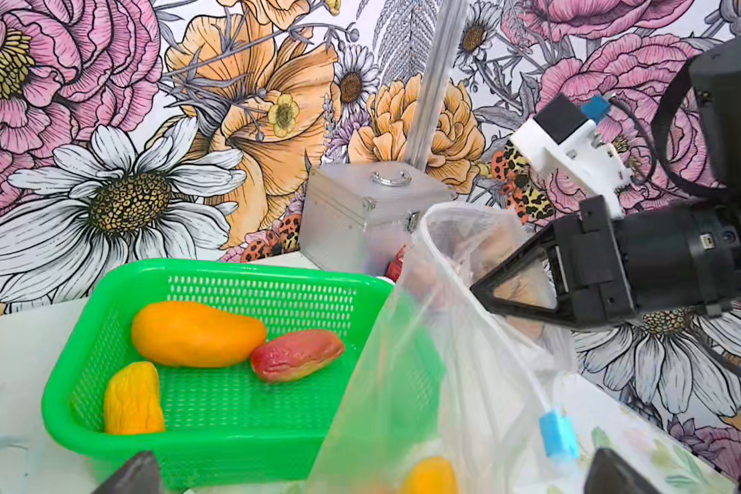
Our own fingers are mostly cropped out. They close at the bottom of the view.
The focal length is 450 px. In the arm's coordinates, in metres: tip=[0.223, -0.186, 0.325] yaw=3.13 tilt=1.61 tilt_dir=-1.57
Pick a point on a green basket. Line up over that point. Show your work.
Green basket: pixel (243, 432)
Going straight down, the gripper lands: below the image
Offset right in the image ≈ -0.057 m
Offset up in the image ≈ 0.208 m
Image right, in the arm's axes = (cos(yaw), sin(yaw)) = (cos(3.13), sin(3.13)) = (-1.000, 0.012)
Image up, in the arm's axes = (-sin(yaw), cos(yaw)) = (-0.012, -1.000)
Move = offset right × image right + offset up × image up = -0.057 × (-1.000, 0.012) + 0.208 × (-0.012, -1.000) = (0.055, -0.209) m
Goal = tip + move = (0.223, -0.186) + (0.055, -0.209) = (0.278, -0.395) m
Length of the move = √(0.055² + (-0.209)²) = 0.216 m
Lined up to begin with (within 0.02 m)? 0.216 ≥ 0.02, so no
